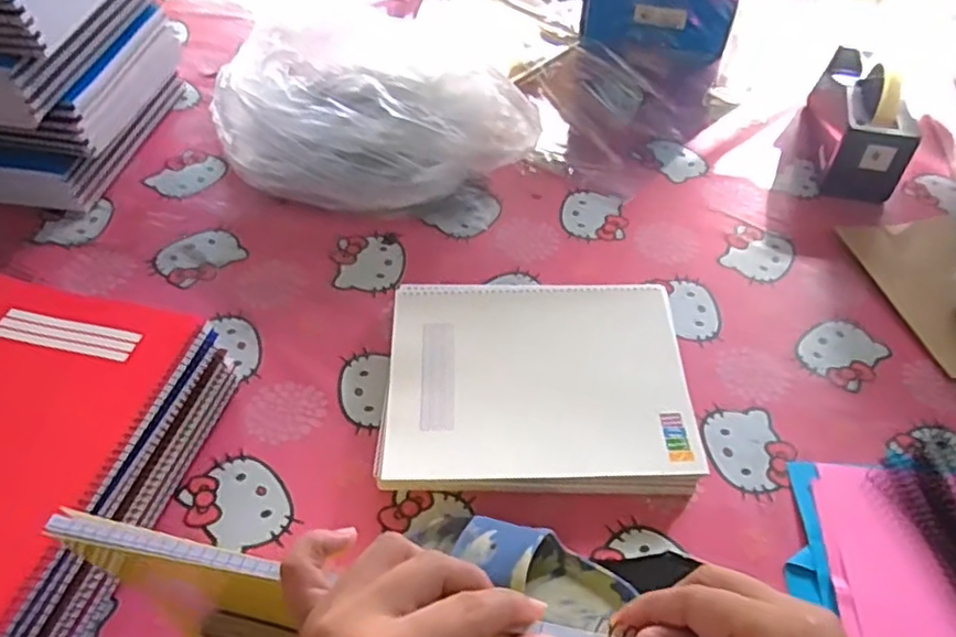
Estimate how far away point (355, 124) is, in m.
0.707
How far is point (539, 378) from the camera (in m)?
0.586
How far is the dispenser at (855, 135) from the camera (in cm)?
82.2
